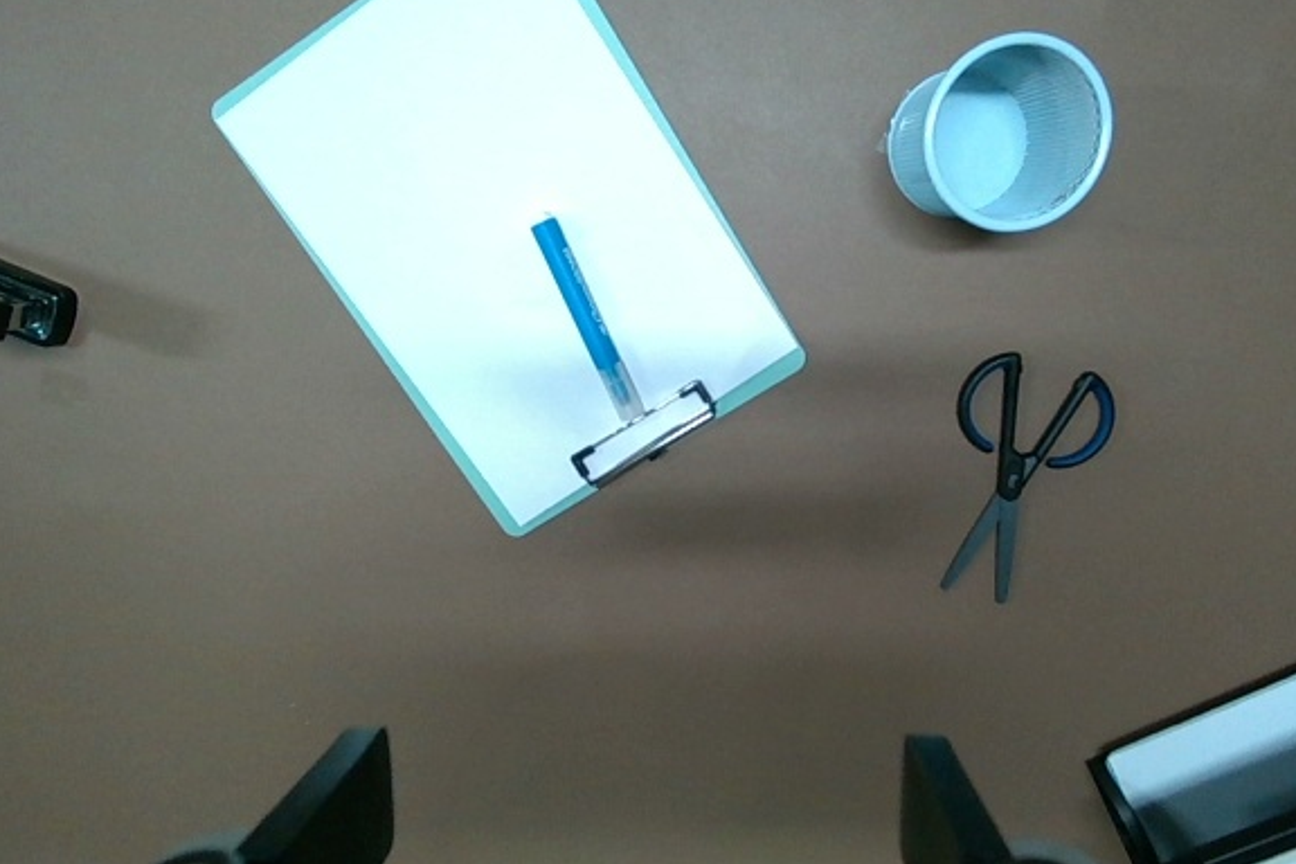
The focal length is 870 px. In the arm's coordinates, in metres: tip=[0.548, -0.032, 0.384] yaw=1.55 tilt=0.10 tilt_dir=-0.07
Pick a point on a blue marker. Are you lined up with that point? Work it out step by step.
Blue marker: pixel (550, 235)
Spot straight below the gripper: (690, 402)
Error right in the picture ≈ -0.079 m
Error up in the picture ≈ 0.100 m
Picture right, in the arm's axes = (cos(yaw), sin(yaw)) = (cos(1.55), sin(1.55)) = (0.021, 1.000)
Picture up, in the arm's axes = (-sin(yaw), cos(yaw)) = (-1.000, 0.021)
Move = error right × picture right + error up × picture up = -0.079 × (0.021, 1.000) + 0.100 × (-1.000, 0.021) = (-0.102, -0.077) m
New position = tip + move = (0.548, -0.032) + (-0.102, -0.077) = (0.446, -0.109) m
Length of the move = √((-0.102)² + (-0.077)²) = 0.128 m
Lined up (within 0.02 m)? 0.128 ≥ 0.02, so no
